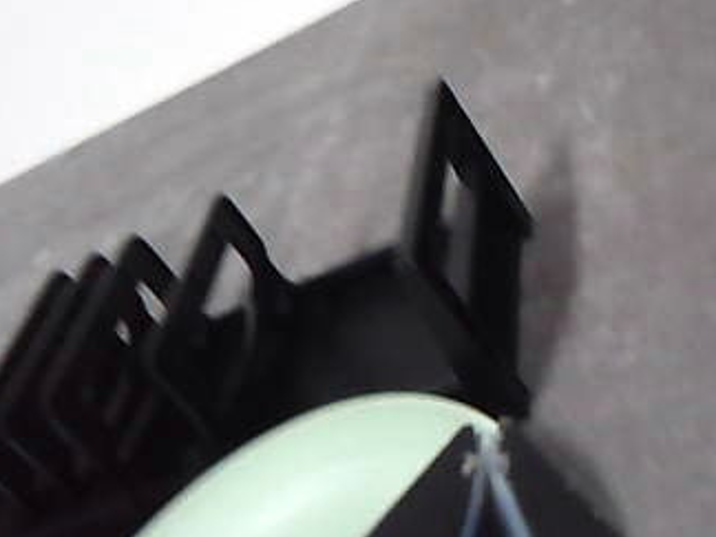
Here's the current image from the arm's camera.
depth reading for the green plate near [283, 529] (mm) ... 318
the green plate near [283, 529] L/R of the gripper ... left
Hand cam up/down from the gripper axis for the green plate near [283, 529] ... down
